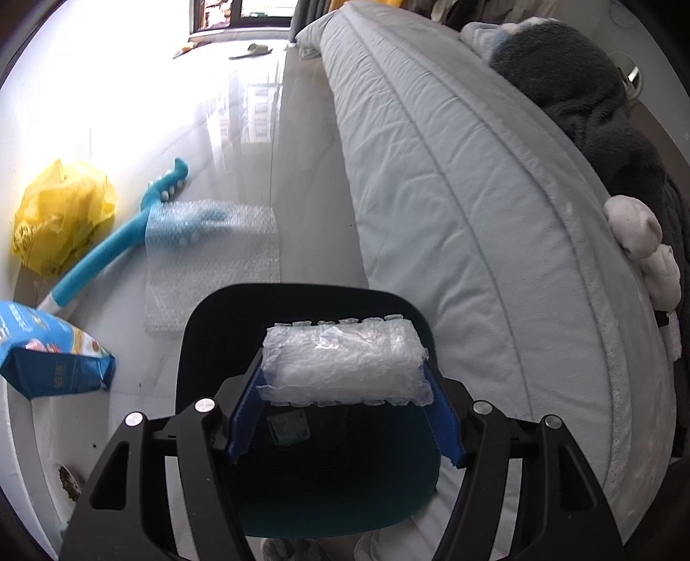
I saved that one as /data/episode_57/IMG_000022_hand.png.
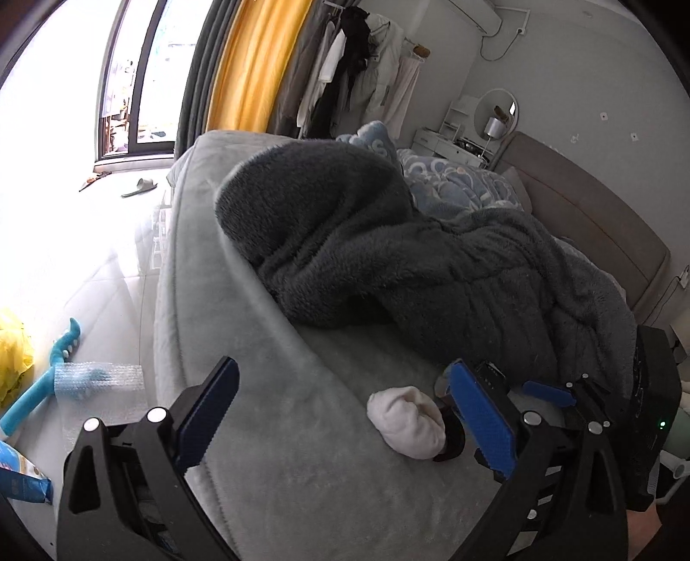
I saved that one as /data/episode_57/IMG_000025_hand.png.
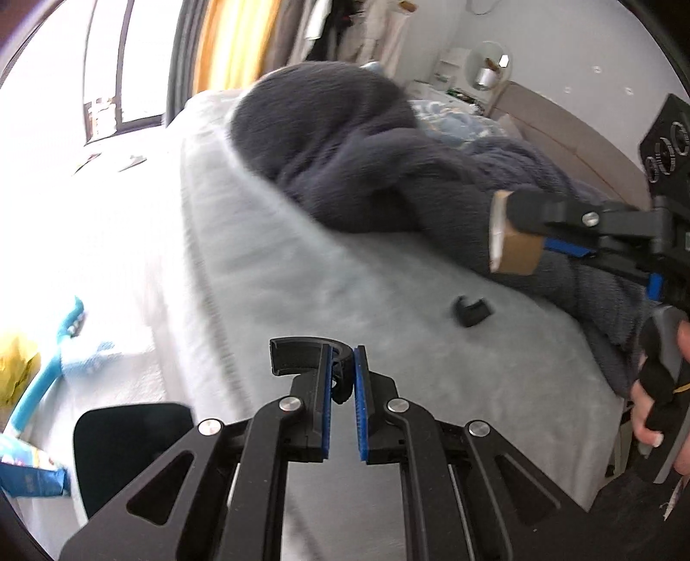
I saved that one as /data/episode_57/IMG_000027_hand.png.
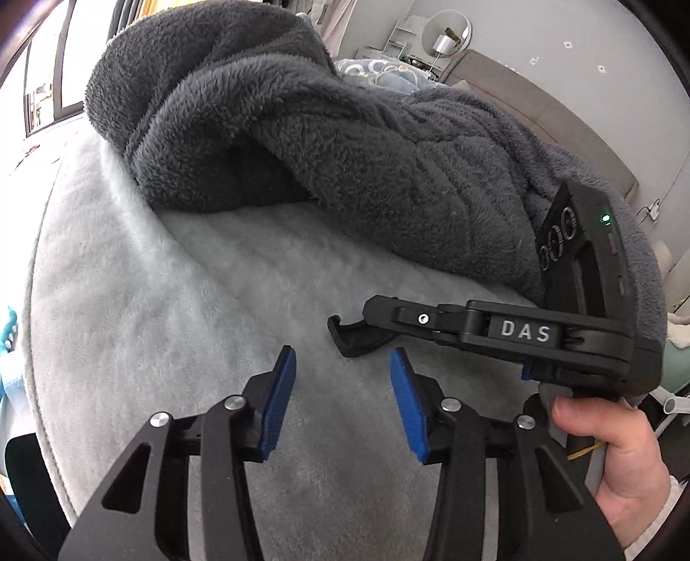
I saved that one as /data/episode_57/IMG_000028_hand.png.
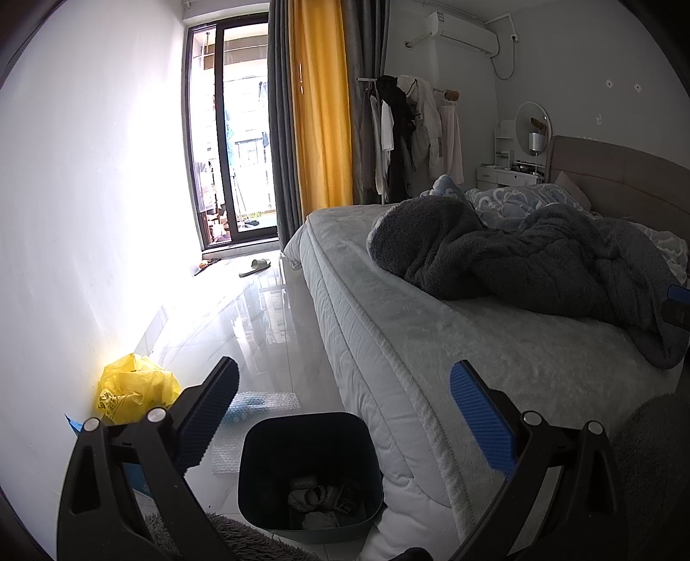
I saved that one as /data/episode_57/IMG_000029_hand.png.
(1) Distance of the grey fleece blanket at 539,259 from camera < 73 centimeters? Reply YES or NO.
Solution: YES.
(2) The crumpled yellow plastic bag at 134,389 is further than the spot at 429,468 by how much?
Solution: About 41.8 centimeters.
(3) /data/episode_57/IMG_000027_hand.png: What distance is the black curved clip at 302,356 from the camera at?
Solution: About 13.3 centimeters.
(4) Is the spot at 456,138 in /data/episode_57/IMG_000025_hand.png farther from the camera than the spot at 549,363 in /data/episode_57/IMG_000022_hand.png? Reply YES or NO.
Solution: YES.
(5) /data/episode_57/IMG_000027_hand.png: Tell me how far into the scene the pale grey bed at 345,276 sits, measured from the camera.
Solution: About 22.6 centimeters.
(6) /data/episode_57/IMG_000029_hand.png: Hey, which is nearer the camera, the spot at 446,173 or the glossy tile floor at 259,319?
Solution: The glossy tile floor at 259,319.
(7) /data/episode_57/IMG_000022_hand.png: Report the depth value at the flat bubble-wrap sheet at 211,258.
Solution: About 50.5 centimeters.
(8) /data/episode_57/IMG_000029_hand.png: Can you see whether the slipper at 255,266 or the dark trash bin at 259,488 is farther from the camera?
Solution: The slipper.
